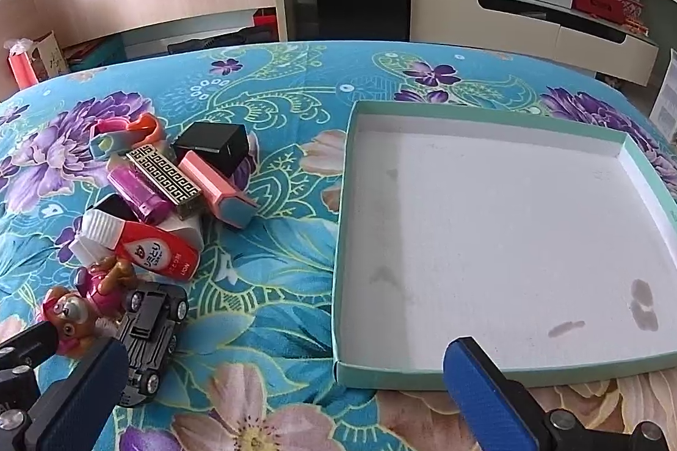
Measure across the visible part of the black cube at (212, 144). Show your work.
Real size: about 5.9 cm
Endpoints: (181, 134), (246, 155)
Size in pixels = sqrt((246 - 181)^2 + (155 - 134)^2) = 68 px
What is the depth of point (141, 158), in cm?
25.8
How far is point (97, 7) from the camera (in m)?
1.284
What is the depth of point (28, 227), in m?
0.282
